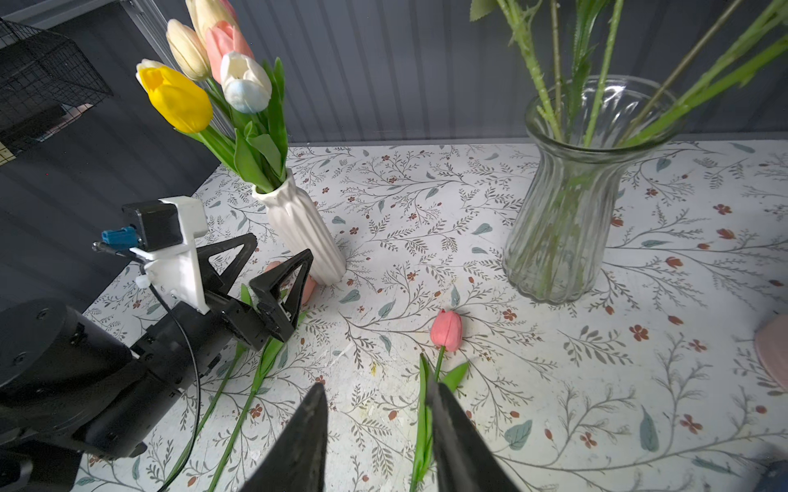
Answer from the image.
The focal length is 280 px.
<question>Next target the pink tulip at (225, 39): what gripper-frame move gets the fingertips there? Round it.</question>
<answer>Left: 4 in, up: 5 in, forward: 7 in</answer>
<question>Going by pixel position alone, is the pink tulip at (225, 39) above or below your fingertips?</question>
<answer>Above</answer>
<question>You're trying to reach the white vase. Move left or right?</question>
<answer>Left</answer>
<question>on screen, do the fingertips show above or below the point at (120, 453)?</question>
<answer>Above</answer>
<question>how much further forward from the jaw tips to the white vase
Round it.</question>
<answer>Roughly 10 in</answer>
